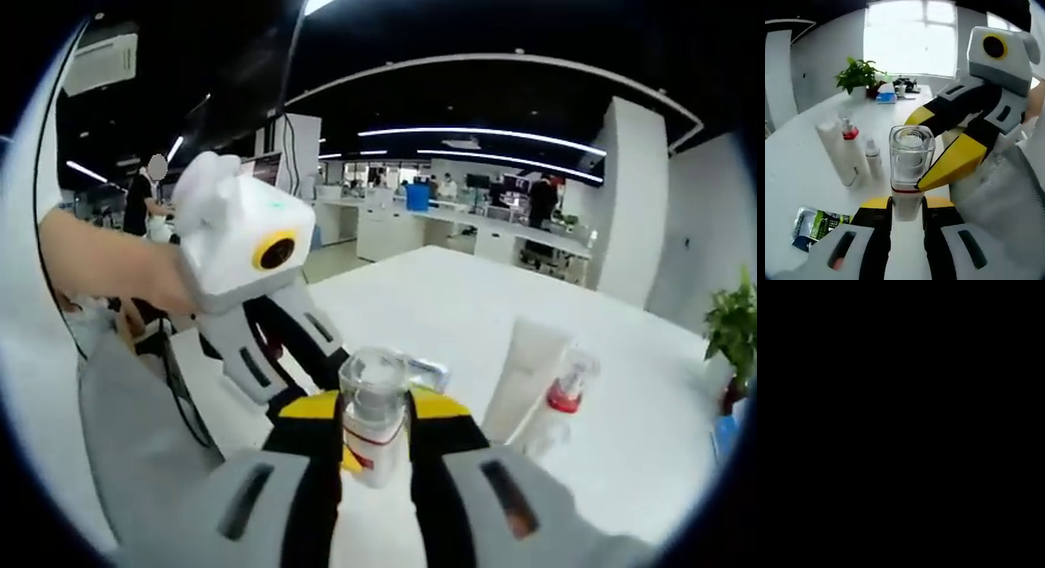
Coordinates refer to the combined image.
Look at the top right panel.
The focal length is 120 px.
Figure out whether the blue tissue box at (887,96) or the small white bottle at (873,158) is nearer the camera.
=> The small white bottle is closer to the camera.
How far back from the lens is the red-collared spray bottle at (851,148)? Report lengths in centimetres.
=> It's about 23.3 centimetres away.
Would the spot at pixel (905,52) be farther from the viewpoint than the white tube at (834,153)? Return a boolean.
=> True
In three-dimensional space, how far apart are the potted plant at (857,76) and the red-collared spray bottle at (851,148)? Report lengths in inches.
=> Roughly 30.0 inches.
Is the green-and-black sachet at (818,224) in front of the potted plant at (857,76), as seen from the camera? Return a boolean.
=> True
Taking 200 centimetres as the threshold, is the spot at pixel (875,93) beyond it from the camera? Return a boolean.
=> False
